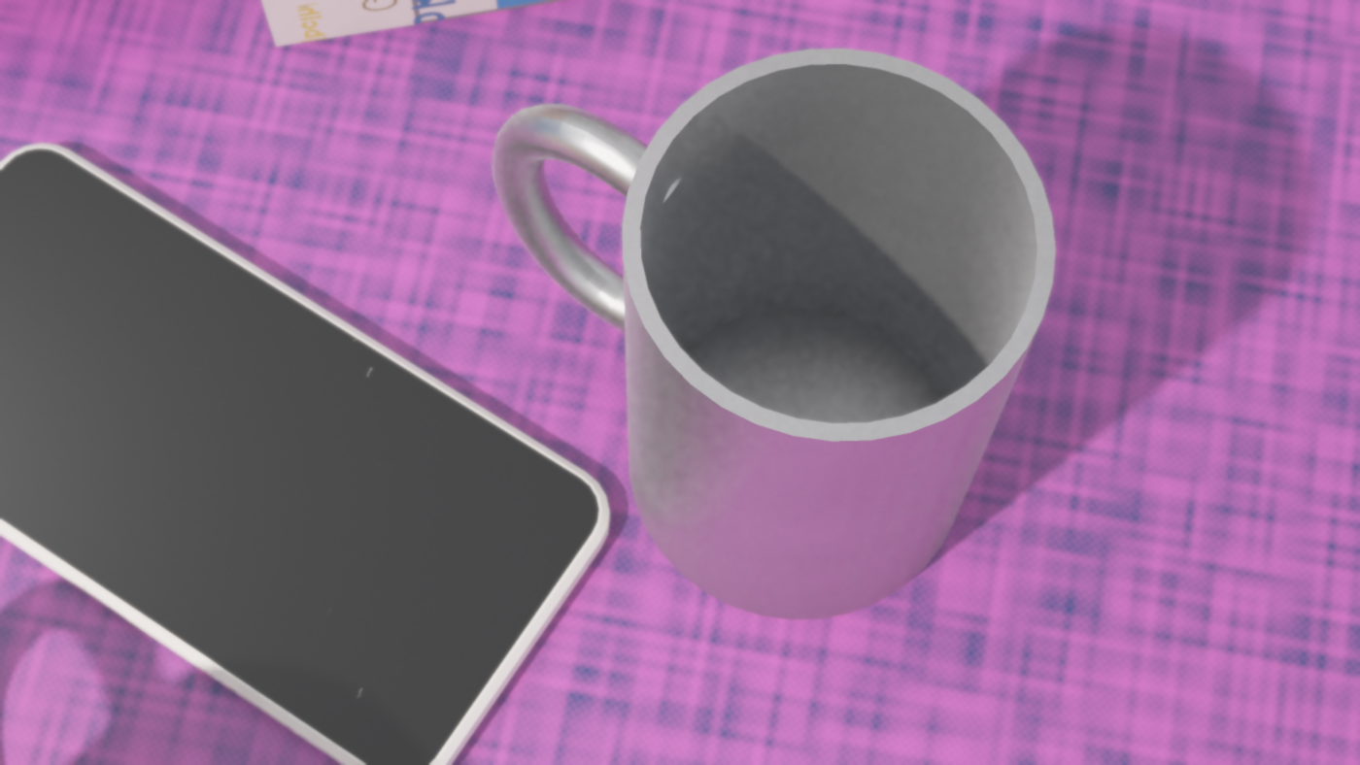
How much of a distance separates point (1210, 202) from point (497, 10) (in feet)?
0.546

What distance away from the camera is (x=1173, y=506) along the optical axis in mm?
447

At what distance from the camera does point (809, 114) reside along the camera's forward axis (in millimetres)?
377

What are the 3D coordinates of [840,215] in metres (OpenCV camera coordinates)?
(0.031, -0.033, 0.414)

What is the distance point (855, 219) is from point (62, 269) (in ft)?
0.560

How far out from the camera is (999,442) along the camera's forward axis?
1.481 ft

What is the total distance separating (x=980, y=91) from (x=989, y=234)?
11.1 centimetres

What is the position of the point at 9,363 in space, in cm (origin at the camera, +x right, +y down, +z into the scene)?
(-14.1, -0.4, 44.6)

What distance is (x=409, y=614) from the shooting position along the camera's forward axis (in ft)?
1.403

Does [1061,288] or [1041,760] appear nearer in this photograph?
[1041,760]

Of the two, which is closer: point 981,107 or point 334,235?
point 981,107

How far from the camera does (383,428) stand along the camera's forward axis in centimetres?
44.2

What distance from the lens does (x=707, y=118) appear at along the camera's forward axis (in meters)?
0.363

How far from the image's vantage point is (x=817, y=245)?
428mm

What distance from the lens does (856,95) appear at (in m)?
0.371

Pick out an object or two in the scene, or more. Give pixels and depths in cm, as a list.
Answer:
- mug (802, 306): 45.7 cm

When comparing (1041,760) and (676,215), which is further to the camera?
(1041,760)

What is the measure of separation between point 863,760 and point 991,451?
0.072 meters
